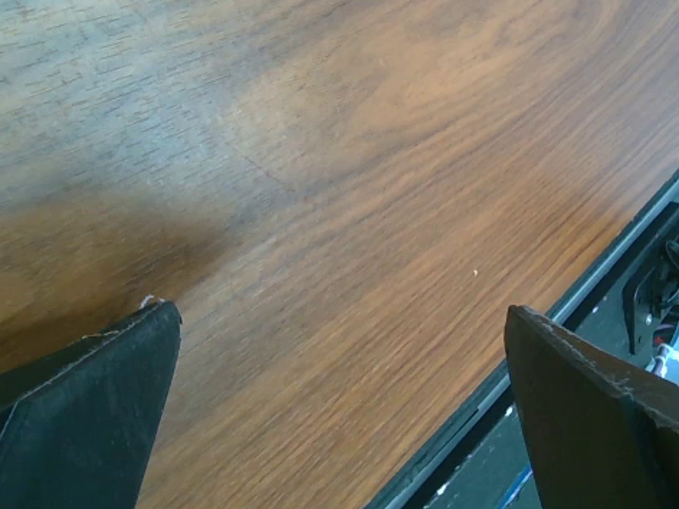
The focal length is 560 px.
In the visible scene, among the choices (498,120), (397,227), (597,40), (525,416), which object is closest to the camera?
(525,416)

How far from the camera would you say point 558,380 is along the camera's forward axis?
10.7cm

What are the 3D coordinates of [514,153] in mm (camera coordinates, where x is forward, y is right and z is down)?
(282, 90, -52)

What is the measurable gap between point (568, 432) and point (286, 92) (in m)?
0.131

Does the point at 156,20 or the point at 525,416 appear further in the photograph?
the point at 156,20

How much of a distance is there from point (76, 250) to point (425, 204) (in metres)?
0.143

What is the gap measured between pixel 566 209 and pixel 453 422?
0.145 meters

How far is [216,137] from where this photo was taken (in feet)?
0.557

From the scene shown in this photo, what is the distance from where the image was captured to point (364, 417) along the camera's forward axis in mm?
250

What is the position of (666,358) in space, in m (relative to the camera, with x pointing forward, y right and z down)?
(0.527, 0.317, 0.101)

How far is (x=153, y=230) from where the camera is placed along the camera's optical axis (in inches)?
6.45

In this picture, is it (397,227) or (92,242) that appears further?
(397,227)

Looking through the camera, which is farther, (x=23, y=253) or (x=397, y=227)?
(x=397, y=227)

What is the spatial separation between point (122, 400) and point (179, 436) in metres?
0.076

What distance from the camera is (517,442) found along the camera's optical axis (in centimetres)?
35.5

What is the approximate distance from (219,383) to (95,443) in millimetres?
87

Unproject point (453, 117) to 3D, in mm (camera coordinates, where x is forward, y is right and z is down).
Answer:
(243, 51, -61)

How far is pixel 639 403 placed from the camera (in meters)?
0.081

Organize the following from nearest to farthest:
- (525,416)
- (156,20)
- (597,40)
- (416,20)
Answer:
(525,416), (156,20), (416,20), (597,40)

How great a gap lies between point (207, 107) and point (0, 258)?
67 millimetres

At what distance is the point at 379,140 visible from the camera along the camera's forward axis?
216 millimetres

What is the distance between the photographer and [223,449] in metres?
0.201

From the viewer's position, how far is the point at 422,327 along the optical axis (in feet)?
0.864
